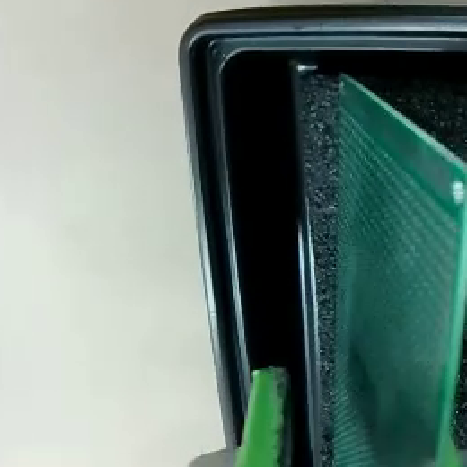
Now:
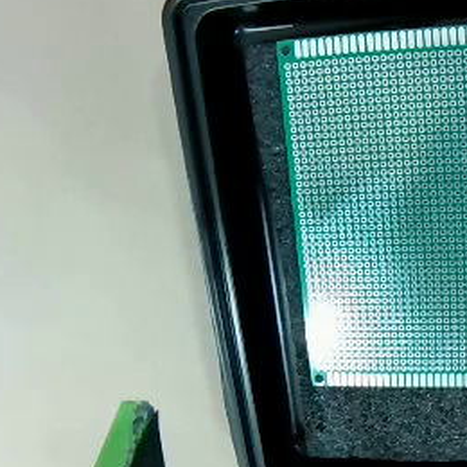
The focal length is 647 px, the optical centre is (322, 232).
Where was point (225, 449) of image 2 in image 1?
out of view
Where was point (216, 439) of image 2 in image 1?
out of view
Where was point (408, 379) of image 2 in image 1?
out of view
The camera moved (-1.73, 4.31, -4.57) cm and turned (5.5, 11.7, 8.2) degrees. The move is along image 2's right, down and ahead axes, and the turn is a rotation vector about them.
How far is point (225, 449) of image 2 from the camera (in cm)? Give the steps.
Match in image 1: out of view, so can't triangulate
Estimated depth ≈ 26.3 cm
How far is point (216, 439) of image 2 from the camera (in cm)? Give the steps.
Match in image 1: out of view, so can't triangulate
Estimated depth ≈ 26.2 cm
